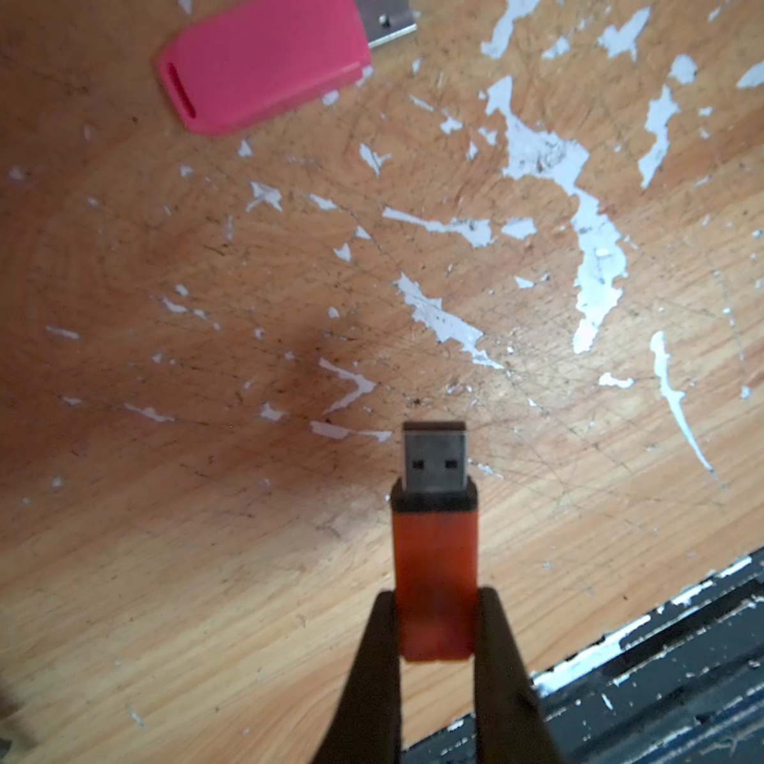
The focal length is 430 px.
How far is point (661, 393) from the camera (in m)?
0.132
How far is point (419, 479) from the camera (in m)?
0.083
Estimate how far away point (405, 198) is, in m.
0.109
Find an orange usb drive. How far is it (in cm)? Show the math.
Location: (435, 537)
Edge pixels: (432, 422), (437, 659)
Size in pixels = sqrt((437 - 432)**2 + (659 - 422)**2) = 237 px
Real size ~ 4.8 cm
Depth = focal length * real size / size in pixels = 430 * 4.8 / 237 = 8.7 cm
